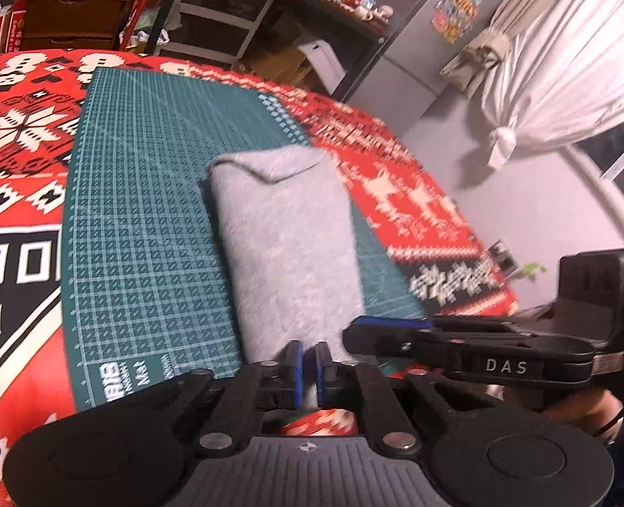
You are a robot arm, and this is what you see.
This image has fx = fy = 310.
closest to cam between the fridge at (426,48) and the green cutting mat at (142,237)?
The green cutting mat sits closer.
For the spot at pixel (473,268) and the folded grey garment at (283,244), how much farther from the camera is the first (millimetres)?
Close to 257 millimeters.
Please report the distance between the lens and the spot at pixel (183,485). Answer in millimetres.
Looks like 41 millimeters.
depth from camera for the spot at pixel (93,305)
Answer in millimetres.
About 145 millimeters.
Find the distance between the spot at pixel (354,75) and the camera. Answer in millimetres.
The camera is 1354 millimeters from the spot at pixel (354,75).
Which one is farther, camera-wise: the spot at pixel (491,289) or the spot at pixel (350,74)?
The spot at pixel (350,74) is further away.
